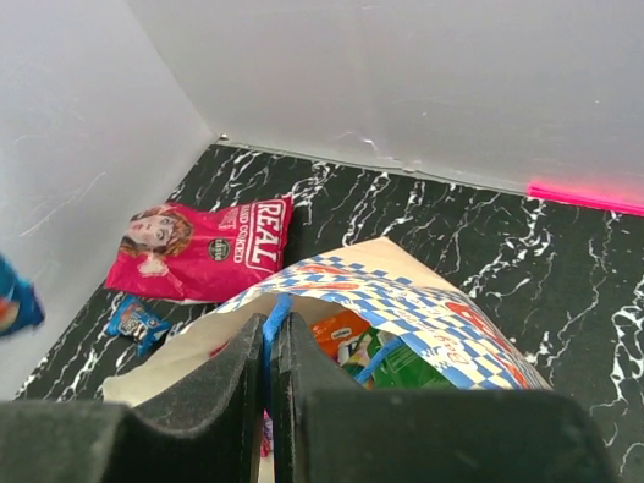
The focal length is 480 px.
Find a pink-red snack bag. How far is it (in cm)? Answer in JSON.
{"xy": [182, 253], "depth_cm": 65.2}
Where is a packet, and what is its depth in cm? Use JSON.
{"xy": [136, 323], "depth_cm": 67.5}
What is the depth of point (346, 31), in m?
0.584
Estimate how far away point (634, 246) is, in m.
0.517
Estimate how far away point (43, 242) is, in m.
0.745
